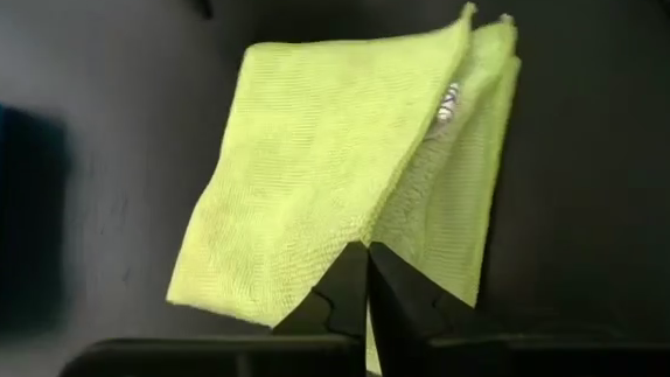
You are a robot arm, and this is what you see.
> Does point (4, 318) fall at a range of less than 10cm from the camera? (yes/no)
no
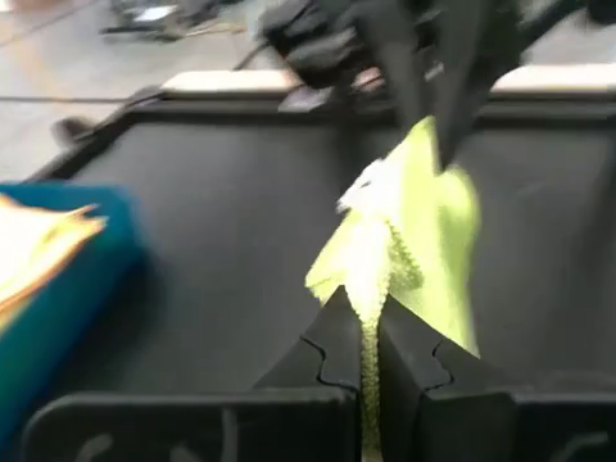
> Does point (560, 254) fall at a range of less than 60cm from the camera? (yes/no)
yes
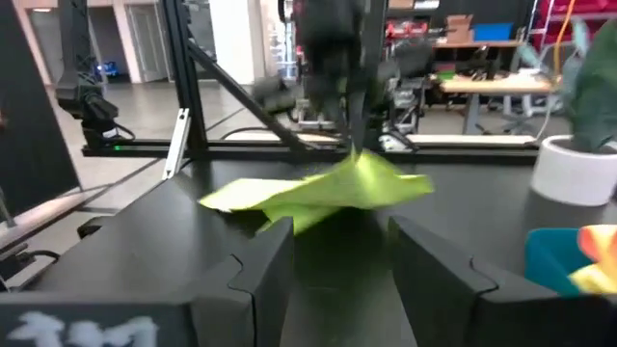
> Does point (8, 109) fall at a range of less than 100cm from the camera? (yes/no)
no
